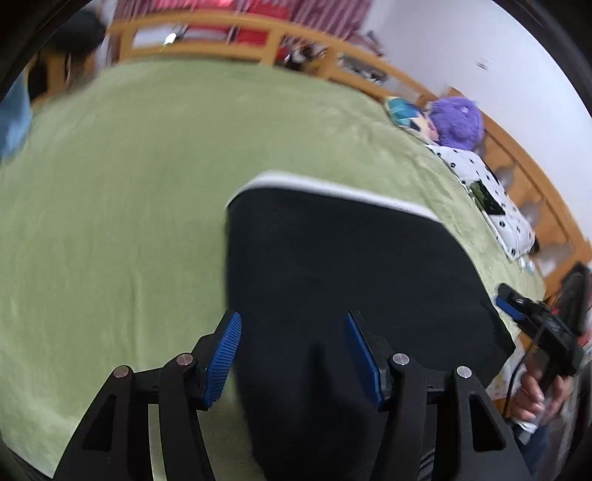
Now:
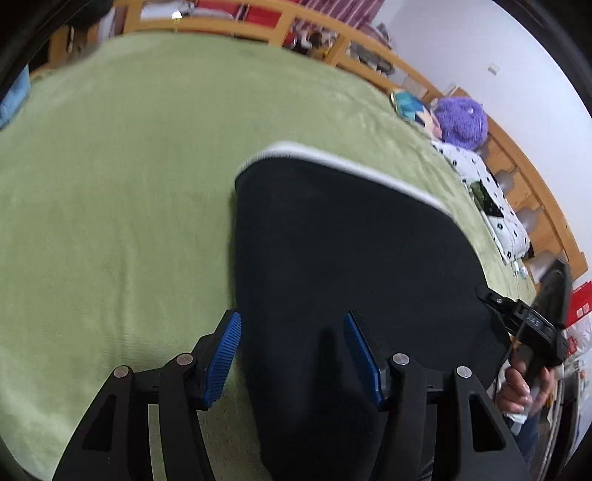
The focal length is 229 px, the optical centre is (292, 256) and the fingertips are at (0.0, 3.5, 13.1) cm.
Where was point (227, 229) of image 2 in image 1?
[222, 255]
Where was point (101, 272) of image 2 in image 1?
[112, 296]
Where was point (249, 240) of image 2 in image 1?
[239, 264]
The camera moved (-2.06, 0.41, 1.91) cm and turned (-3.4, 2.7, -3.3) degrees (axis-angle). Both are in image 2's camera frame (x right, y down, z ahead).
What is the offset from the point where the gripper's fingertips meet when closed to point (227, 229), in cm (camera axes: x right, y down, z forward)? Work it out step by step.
Same point in image 1: (222, 255)
Lens distortion: small
Without the rotation = (222, 255) rotated by (3.4, -2.7, 3.3) degrees = (210, 237)
Parallax in x = 210 - 227 = -17 px
Pixels from centre = 210 - 292 = -82 px
Depth = (focal length · move right - pixels from centre · move ahead) / parallax = (229 · (-2.06) - (-82) · 1.91) / (-17) = (-471.74 - (-156.62)) / (-17) = -315.12 / (-17) = 18.5 cm
Right of the camera ≈ -5.5 cm
Down from the camera ≈ -2.2 cm
Offset = (right, down, depth) - fingertips = (-5.5, -2.2, 18.5) - (0.0, 3.5, 13.1) = (-5.5, -5.7, 5.4) cm
Between the fingers? no
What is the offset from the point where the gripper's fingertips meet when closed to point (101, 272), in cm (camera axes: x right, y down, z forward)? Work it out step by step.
Same point in image 1: (112, 296)
Lens distortion: too large to triangulate
Estimated depth ≈ 12.9 cm
Right of the camera ≈ -14.7 cm
Down from the camera ≈ 1.2 cm
Offset = (right, down, depth) - fingertips = (-14.7, 1.2, 12.9) - (0.0, 3.5, 13.1) = (-14.7, -2.3, -0.2) cm
Between the fingers? no
